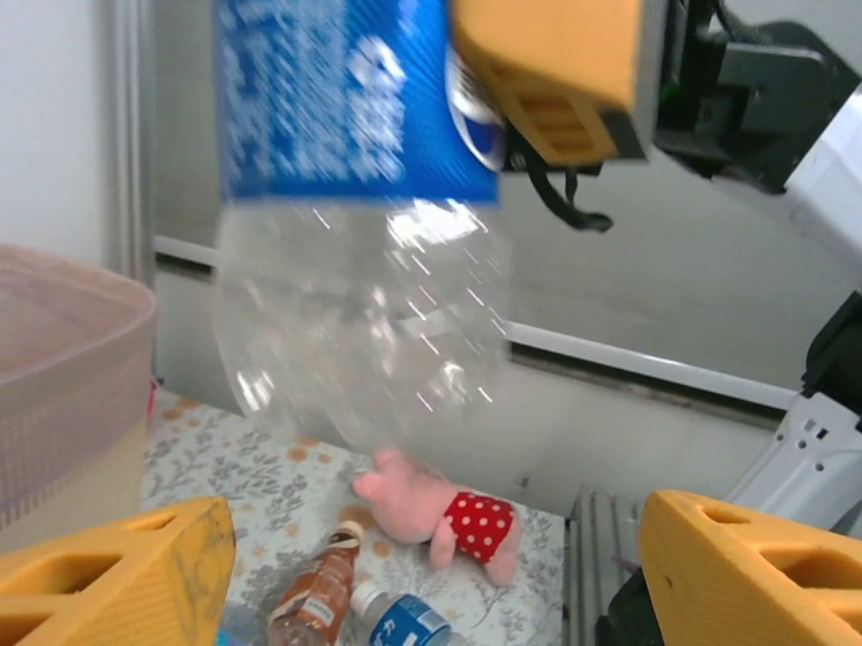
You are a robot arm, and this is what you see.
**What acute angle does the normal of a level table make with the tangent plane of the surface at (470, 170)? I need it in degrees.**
19

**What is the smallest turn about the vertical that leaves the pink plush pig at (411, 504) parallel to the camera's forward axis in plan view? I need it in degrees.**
73

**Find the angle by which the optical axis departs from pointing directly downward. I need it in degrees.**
69

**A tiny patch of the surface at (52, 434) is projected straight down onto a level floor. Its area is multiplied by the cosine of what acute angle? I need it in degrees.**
85

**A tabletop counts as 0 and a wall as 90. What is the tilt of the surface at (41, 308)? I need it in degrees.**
87

